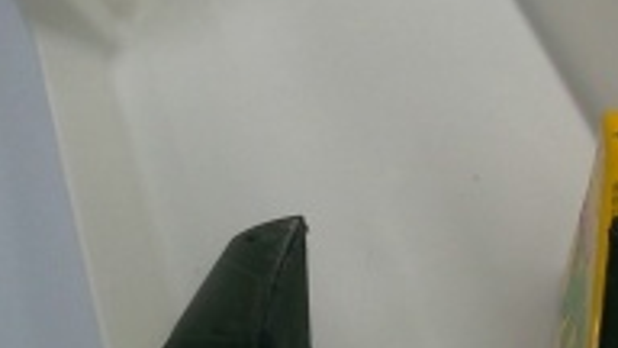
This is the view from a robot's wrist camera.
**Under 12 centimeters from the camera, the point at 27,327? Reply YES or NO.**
NO

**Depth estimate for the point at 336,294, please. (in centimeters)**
25.1 centimeters

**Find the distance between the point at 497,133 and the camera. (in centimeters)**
26.2 centimeters

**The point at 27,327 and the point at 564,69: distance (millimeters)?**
229 millimeters

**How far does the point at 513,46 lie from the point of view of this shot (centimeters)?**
27.7 centimeters

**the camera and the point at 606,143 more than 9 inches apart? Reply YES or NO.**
NO

